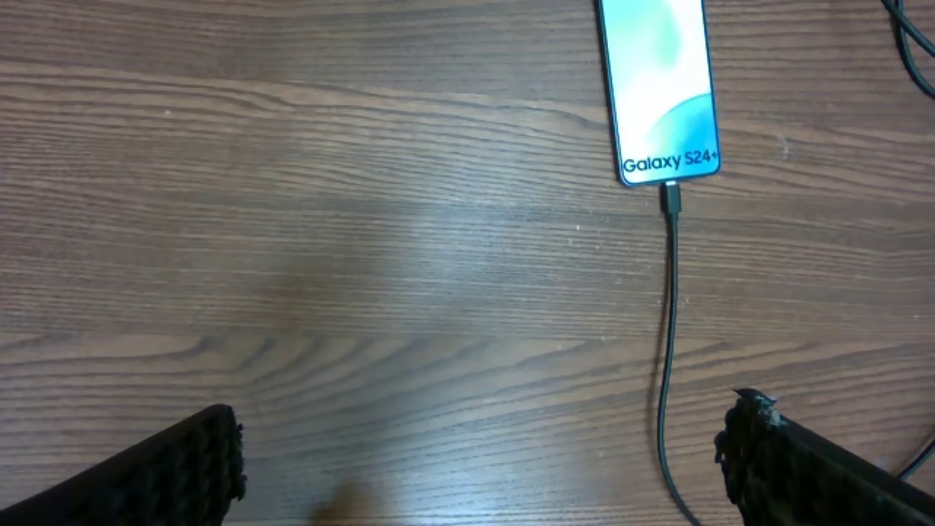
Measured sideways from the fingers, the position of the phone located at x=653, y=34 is 13 cm right.
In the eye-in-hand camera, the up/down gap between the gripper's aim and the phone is 7 cm up.
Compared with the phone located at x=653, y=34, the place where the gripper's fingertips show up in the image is lower.
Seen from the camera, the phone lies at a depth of 32 cm.
